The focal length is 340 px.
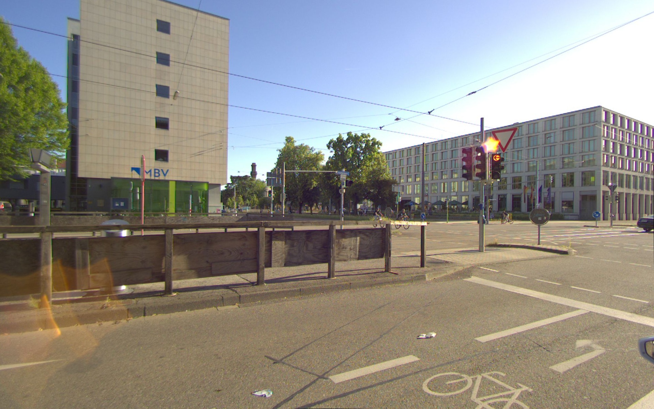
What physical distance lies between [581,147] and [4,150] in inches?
3605

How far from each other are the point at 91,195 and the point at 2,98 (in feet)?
41.9

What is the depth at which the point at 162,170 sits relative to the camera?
117 ft

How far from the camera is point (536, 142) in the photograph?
79991 mm

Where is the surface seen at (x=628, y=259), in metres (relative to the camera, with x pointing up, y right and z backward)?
(-1.51, 8.94, -10.02)

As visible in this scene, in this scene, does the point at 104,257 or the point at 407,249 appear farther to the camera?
the point at 407,249

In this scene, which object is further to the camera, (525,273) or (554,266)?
(554,266)

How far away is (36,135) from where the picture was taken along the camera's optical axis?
2405 centimetres

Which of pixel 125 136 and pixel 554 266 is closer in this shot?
pixel 554 266

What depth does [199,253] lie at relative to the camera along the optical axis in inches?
209

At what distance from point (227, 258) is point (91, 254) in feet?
6.03

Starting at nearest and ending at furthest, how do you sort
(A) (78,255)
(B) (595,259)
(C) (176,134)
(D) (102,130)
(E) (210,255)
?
1. (A) (78,255)
2. (E) (210,255)
3. (B) (595,259)
4. (D) (102,130)
5. (C) (176,134)

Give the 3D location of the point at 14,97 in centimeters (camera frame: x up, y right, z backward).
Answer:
(693, -2086, -2219)

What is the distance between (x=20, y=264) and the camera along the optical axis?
423cm

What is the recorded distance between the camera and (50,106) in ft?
89.4

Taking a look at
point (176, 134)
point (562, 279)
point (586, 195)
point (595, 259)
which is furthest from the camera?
point (586, 195)

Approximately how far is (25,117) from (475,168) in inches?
1136

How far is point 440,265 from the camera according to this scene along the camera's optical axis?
318 inches

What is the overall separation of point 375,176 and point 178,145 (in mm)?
33779

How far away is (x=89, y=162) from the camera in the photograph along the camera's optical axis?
32.6m

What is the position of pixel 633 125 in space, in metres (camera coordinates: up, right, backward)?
(18.42, 71.97, -79.53)

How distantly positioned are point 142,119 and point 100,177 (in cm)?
690

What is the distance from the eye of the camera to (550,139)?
255 feet
